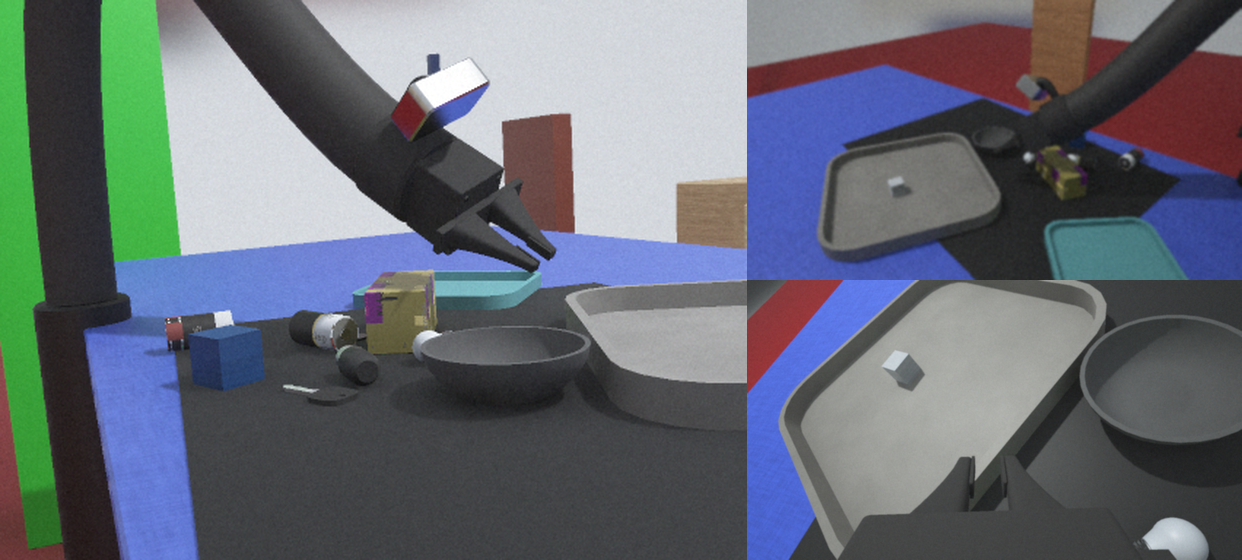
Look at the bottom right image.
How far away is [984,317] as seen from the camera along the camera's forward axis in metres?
0.267

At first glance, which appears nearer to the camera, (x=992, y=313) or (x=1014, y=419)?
(x=1014, y=419)

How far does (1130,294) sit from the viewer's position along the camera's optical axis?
0.217m

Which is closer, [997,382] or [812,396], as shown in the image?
[997,382]

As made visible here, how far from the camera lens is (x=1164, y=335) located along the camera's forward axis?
0.535 ft

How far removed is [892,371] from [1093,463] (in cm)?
19.7

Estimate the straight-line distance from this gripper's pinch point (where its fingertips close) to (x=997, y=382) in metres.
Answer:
0.113

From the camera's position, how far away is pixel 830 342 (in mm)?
375

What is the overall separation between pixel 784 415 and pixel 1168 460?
35.8 cm

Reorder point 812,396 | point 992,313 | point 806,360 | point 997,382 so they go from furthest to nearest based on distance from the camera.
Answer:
point 806,360
point 812,396
point 992,313
point 997,382

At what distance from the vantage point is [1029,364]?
210 millimetres

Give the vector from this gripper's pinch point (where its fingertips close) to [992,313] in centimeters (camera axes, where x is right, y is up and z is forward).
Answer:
(0.1, 13.8, 15.4)

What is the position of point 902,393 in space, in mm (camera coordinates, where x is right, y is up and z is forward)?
(-95, 27, 247)

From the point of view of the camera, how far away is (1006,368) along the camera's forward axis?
217 millimetres

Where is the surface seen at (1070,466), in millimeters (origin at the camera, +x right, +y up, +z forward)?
(50, -31, 157)

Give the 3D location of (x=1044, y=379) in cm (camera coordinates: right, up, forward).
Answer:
(4.1, 3.3, 19.6)

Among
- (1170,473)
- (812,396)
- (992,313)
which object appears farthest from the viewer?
(812,396)

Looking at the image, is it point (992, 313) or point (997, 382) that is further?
point (992, 313)

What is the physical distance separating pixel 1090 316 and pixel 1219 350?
10.0 cm

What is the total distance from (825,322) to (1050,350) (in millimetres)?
422

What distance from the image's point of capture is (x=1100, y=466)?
151 millimetres

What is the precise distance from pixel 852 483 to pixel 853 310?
33.8 cm

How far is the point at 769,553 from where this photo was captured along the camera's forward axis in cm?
20.5

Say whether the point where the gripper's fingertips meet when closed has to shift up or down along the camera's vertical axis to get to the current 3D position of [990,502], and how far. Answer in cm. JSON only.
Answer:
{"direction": "down", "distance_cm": 3.6}

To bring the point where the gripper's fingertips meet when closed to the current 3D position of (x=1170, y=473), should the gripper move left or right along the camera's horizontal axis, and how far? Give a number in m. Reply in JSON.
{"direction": "right", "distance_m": 0.104}

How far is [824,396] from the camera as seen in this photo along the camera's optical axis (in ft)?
0.962

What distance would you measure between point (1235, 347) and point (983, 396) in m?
0.165
